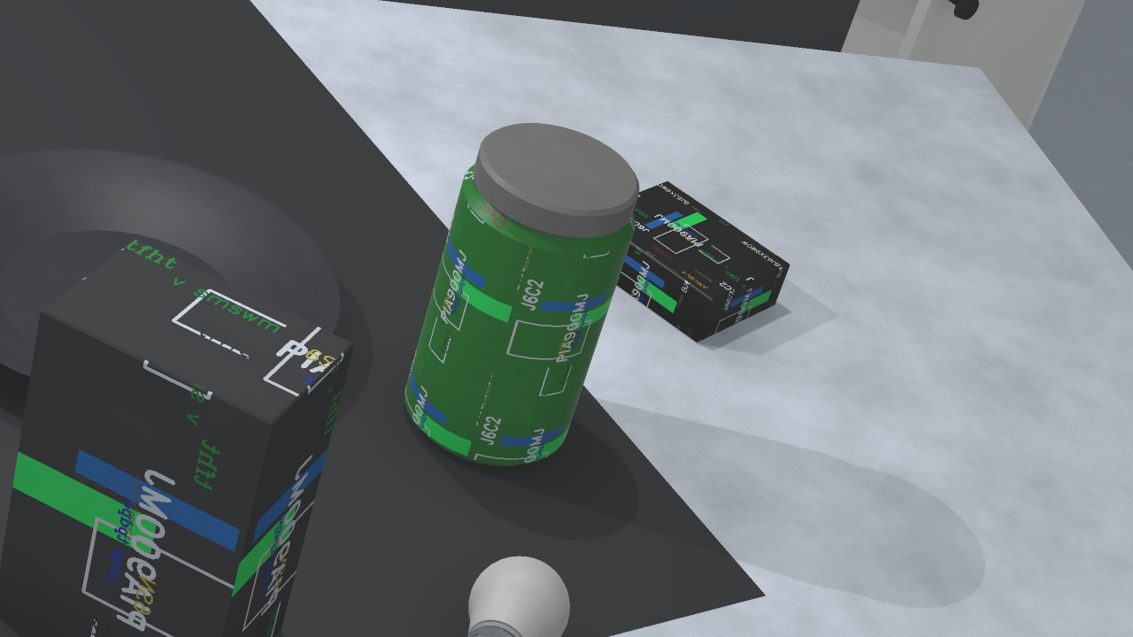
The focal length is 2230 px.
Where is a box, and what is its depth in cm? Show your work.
Location: (166, 456)
Edge pixels: (23, 421), (314, 496)
Span in pixels = √((314 − 23)² + (496 − 421)²) = 301 px
Actual span ≈ 11.3 cm
Depth = focal length × actual span ÷ span in pixels = 2230 × 11.3 ÷ 301 = 83.7 cm
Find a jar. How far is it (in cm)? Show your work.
Location: (521, 294)
Edge pixels: (475, 462), (570, 129)
Span in pixels = √((570 − 475)² + (462 − 129)²) = 346 px
Actual span ≈ 15.7 cm
Depth = focal length × actual span ÷ span in pixels = 2230 × 15.7 ÷ 346 = 101.2 cm
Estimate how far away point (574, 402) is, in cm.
103.1
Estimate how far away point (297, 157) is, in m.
1.204
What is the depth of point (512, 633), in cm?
89.3
